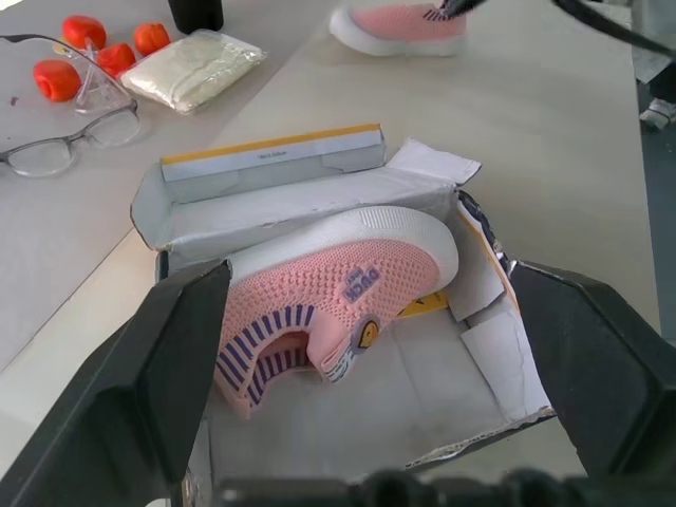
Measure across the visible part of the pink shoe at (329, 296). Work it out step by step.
Physical size: about 7.2 cm
Endpoints: (302, 229), (354, 358)
Size in pixels = sqrt((354 - 302)^2 + (358 - 229)^2) = 139 px
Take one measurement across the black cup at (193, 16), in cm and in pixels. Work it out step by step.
Physical size: about 5.1 cm
Endpoints: (173, 16), (222, 16)
Size in pixels = 222 - 173 = 49 px
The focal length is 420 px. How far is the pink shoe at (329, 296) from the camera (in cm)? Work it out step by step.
Distance from the camera = focal length * physical size / size in pixels = 420 * 7.2 / 139 = 21.8 cm
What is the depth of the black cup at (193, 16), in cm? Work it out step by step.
Distance from the camera = focal length * physical size / size in pixels = 420 * 5.1 / 49 = 43.7 cm
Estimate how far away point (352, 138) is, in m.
0.312
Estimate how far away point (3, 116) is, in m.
0.346
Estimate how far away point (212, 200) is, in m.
0.286
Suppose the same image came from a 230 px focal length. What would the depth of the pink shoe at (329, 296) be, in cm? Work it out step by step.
Distance from the camera = focal length * physical size / size in pixels = 230 * 7.2 / 139 = 11.9 cm
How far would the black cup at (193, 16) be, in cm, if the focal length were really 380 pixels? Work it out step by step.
Distance from the camera = focal length * physical size / size in pixels = 380 * 5.1 / 49 = 39.6 cm
